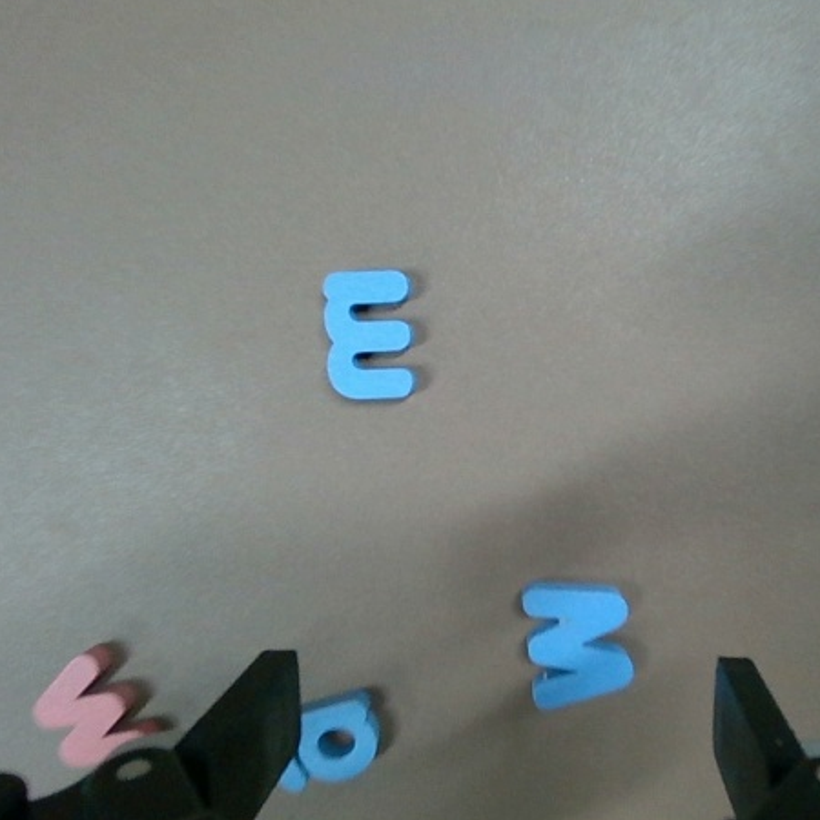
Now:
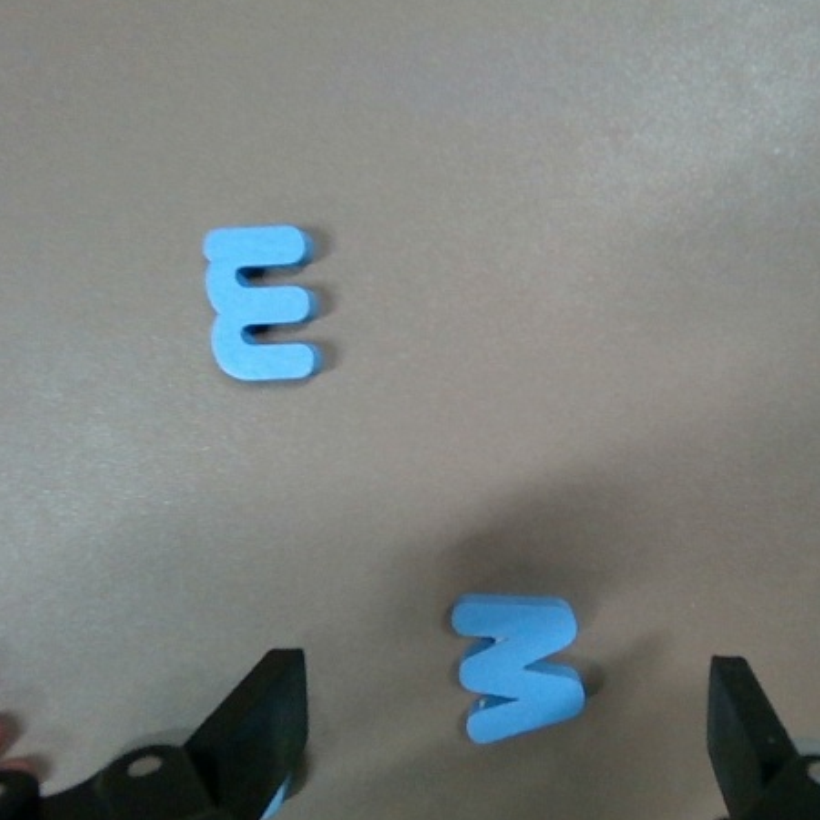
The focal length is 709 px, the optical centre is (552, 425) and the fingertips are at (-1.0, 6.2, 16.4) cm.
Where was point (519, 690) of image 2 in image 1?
[578, 664]
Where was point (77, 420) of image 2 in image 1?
[206, 430]
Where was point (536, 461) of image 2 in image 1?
[594, 469]
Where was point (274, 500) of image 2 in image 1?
[371, 499]
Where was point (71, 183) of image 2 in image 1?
[210, 231]
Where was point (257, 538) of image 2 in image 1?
[356, 532]
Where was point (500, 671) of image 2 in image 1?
[562, 647]
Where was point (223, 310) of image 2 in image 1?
[337, 340]
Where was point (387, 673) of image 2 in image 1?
[464, 648]
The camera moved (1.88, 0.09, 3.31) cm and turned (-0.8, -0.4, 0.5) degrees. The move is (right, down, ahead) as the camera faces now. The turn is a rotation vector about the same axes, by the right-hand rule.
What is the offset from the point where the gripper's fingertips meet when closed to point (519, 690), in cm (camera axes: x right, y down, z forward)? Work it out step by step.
Match in image 1: (578, 664)
Lens distortion: small
With the camera's turn undone = (578, 664) rotated by (0.8, 0.4, -0.5) degrees = (585, 653)
Parallax in x = 585 - 519 = 66 px
Pixels from centre = 585 - 552 = 33 px
Depth = (focal length * move right - pixels from centre * move ahead) / parallax = (709 * 1.88 - 33 * 3.31) / 66 = (1332.92 - 109.23) / 66 = 1223.69 / 66 = 18.5 cm
Right of the camera = (x - centre x) * depth / focal length = (519 - 552) * 18.5 / 709 = -0.9 cm
Down from the camera = (y - centre y) * depth / focal length = (690 - 425) * 18.5 / 709 = 6.9 cm
From the fingertips = (right, down, depth) - fingertips = (-0.9, 6.9, 18.5) - (-1.0, 6.2, 16.4) = (0.1, 0.7, 2.1) cm
Would closing now pinch that exact spot? no
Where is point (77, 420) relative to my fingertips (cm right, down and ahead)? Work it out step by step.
Match in image 1: (206, 430)
Lens distortion: small
With the camera's turn undone = (206, 430) rotated by (0.8, 0.4, -0.5) degrees = (212, 423)
Parallax in x = 212 - 77 = 135 px
Pixels from centre = 212 - 552 = -340 px
Depth = (focal length * move right - pixels from centre * move ahead) / parallax = (709 * 1.88 - (-340) * 3.31) / 135 = (1332.92 - (-1125.4)) / 135 = 2458.32 / 135 = 18.2 cm
Right of the camera = (x - centre x) * depth / focal length = (77 - 552) * 18.2 / 709 = -12.2 cm
Down from the camera = (y - centre y) * depth / focal length = (420 - 425) * 18.2 / 709 = -0.1 cm
From the fingertips = (right, down, depth) - fingertips = (-12.2, -0.1, 18.2) - (-1.0, 6.2, 16.4) = (-11.2, -6.3, 1.8) cm
Would closing now pinch that exact spot? no
